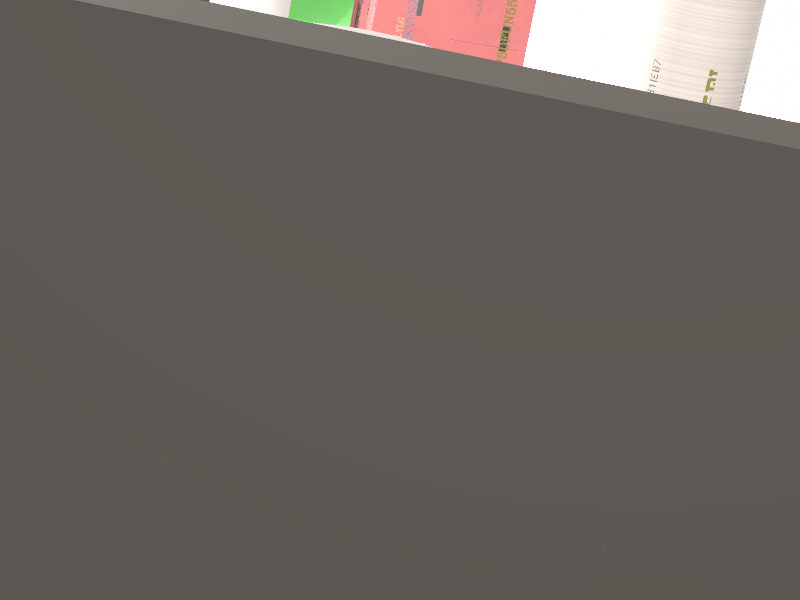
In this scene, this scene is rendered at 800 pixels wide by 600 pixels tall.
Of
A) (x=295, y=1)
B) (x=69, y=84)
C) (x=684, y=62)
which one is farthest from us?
(x=295, y=1)

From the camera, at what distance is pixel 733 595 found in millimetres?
349

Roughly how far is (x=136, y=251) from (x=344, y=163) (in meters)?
0.037

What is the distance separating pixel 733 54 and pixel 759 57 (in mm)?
470

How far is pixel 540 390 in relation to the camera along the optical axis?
34.2 centimetres

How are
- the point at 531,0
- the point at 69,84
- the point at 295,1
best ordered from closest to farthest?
1. the point at 69,84
2. the point at 531,0
3. the point at 295,1

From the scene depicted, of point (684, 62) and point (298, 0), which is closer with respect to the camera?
point (684, 62)

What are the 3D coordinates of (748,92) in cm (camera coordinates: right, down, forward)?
(21.4, -12.8, 130.9)

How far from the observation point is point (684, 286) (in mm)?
334

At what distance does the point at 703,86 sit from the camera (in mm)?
975

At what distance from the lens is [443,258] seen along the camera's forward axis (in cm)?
33.7

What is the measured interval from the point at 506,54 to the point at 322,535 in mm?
493

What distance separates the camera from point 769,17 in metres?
1.604

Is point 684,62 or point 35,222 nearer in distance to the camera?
point 35,222

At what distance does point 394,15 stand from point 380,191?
0.490 metres

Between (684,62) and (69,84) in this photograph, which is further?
(684,62)

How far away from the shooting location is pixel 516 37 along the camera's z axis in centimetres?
82.3

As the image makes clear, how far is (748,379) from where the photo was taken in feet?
1.108

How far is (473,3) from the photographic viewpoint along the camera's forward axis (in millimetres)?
817

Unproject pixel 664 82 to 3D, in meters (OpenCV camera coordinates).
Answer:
(0.121, -0.100, 0.976)

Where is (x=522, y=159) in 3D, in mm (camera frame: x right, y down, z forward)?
(19, -22, 331)

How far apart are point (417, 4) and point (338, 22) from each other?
32.7cm

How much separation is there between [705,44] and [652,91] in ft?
0.107
